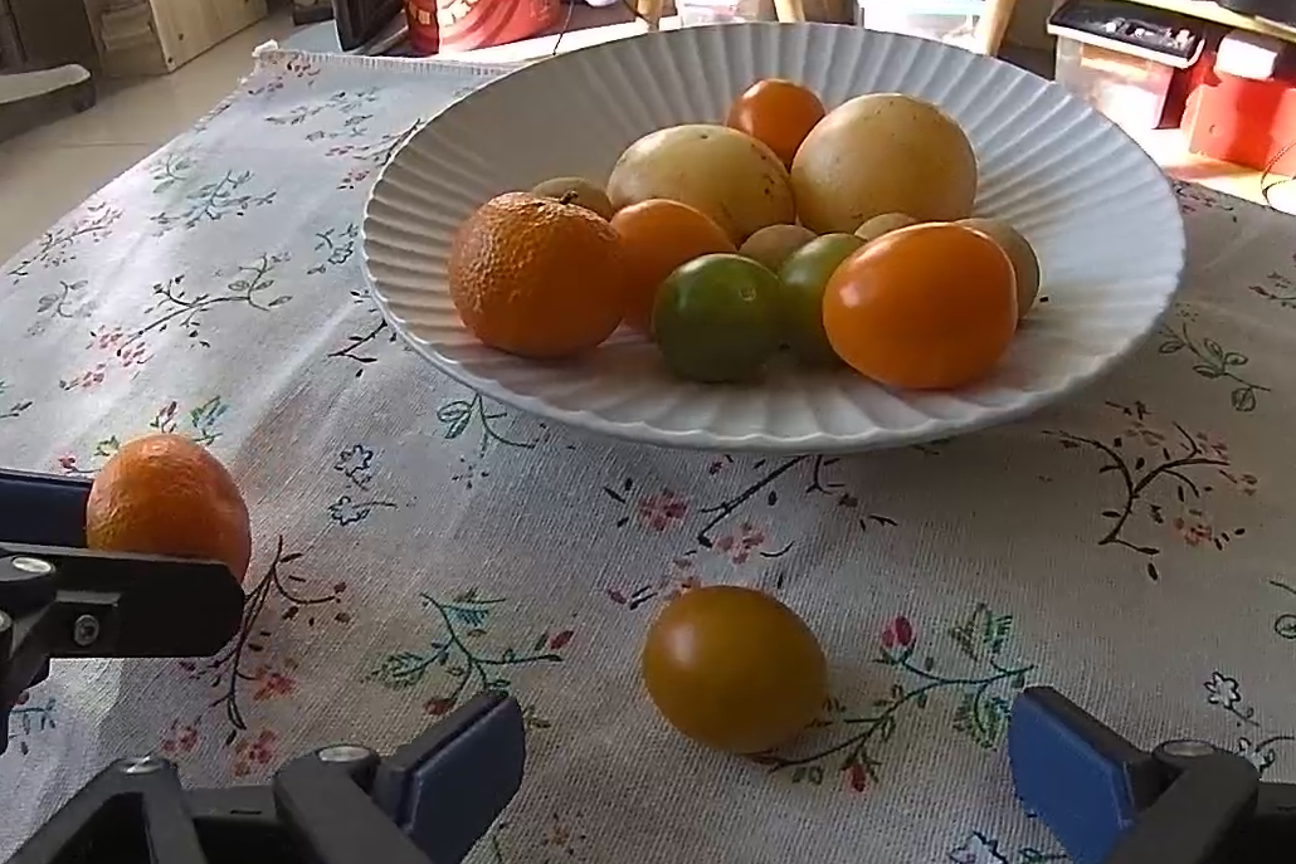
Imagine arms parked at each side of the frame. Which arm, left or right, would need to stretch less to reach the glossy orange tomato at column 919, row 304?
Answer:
Right.
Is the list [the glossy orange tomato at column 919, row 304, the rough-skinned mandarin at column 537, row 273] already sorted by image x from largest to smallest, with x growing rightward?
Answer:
Yes.
